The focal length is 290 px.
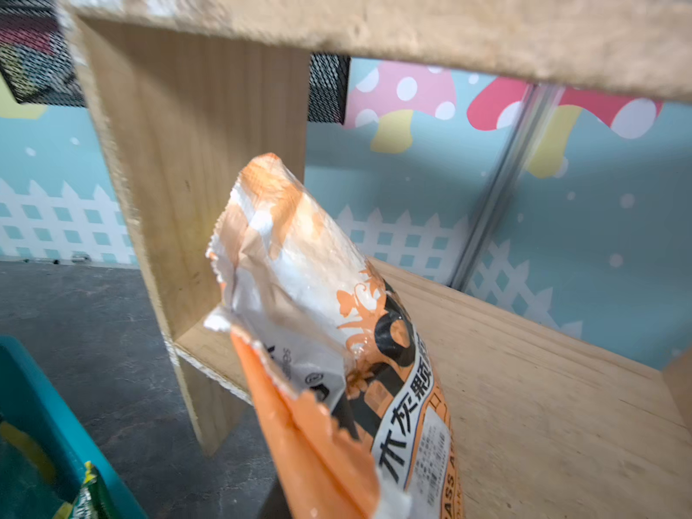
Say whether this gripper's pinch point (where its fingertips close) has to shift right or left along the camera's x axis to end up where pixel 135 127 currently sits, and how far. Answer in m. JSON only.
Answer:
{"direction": "left", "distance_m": 0.105}

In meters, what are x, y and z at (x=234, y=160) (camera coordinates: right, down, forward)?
(-0.088, -0.072, 0.217)

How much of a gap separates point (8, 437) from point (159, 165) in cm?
32.0

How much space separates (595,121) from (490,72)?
1.525 ft

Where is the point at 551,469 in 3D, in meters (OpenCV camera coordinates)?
(0.134, 0.129, 0.209)

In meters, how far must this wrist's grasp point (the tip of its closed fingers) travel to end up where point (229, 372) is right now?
0.150

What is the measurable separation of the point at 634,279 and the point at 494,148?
0.928ft

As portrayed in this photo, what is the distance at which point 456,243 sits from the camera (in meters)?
0.655

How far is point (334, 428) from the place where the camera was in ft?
0.202

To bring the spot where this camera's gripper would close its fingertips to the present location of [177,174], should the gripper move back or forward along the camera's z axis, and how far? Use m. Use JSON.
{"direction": "forward", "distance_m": 0.080}

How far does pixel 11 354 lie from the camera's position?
0.302 metres

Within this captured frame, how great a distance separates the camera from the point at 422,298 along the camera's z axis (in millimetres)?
314

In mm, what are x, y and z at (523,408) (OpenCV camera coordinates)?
(134, 107, 240)

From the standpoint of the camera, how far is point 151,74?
142 mm

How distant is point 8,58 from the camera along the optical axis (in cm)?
26.5

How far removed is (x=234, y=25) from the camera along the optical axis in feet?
0.276

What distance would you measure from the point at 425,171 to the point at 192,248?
0.459 m

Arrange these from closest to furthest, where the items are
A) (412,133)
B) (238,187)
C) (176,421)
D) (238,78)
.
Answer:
1. (238,187)
2. (238,78)
3. (176,421)
4. (412,133)

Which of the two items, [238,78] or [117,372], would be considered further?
[117,372]

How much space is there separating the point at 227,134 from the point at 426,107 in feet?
1.289

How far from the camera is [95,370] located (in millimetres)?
409

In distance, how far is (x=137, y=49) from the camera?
0.132 meters

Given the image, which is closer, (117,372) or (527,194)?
(117,372)

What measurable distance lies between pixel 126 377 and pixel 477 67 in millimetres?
538

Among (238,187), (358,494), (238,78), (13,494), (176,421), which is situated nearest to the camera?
(358,494)

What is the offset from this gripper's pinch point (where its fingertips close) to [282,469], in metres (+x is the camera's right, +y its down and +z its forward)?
(-0.005, -0.008, -0.037)

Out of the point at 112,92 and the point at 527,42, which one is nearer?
the point at 527,42
